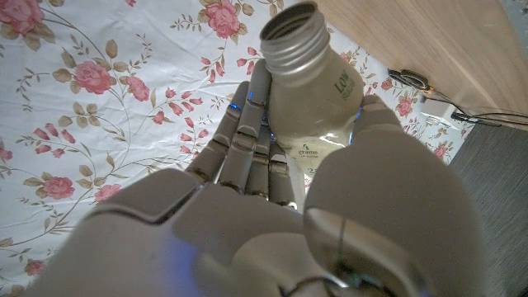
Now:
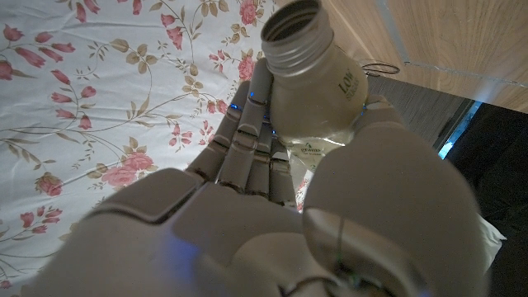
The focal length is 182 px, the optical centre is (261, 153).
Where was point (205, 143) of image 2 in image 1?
hidden
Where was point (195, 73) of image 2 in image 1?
hidden
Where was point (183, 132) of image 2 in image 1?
hidden
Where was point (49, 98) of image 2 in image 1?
[179, 137]
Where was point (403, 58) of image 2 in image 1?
out of view
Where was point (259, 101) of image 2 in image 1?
moved
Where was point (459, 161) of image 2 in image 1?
out of view
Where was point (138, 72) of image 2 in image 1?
hidden
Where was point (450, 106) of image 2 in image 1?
out of view
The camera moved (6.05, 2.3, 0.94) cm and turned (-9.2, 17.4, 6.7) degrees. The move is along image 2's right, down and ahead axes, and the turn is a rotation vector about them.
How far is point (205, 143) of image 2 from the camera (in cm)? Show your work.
In image 1: hidden, so can't triangulate
Estimated depth ≈ 51.8 cm
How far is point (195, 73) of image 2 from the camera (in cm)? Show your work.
In image 1: hidden, so can't triangulate
Estimated depth ≈ 42.2 cm
